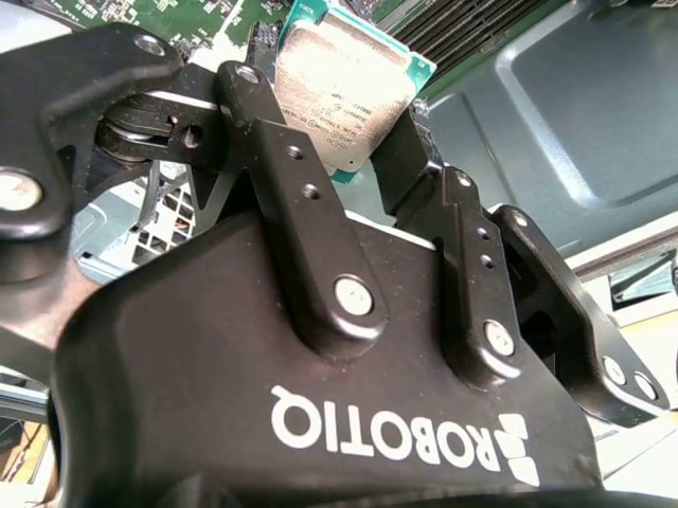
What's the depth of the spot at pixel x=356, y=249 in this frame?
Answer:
78 mm
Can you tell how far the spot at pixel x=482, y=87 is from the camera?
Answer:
237 mm
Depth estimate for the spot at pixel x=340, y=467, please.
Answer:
58 mm
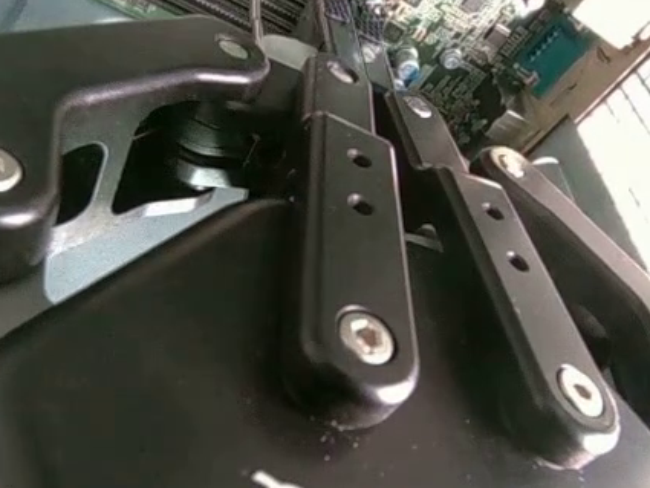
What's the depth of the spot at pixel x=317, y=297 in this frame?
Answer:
76 mm
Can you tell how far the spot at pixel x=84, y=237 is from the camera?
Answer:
109 mm
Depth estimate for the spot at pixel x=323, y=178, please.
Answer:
99 mm
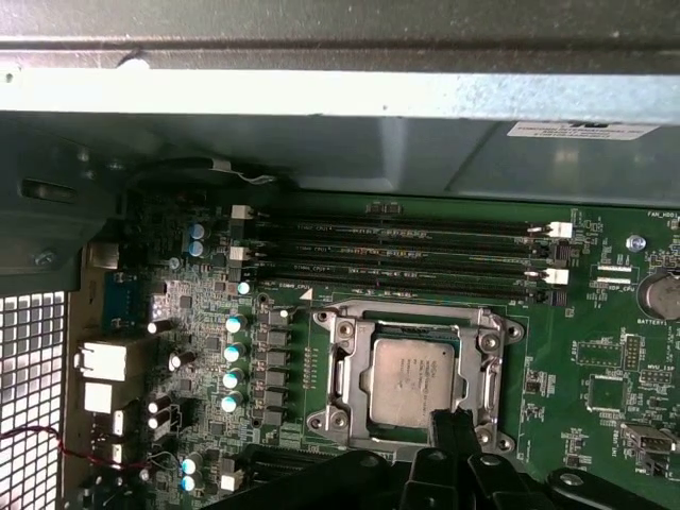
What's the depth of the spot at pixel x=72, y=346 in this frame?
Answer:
199 mm
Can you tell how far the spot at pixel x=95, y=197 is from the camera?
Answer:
169 mm
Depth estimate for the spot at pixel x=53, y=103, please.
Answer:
70 mm
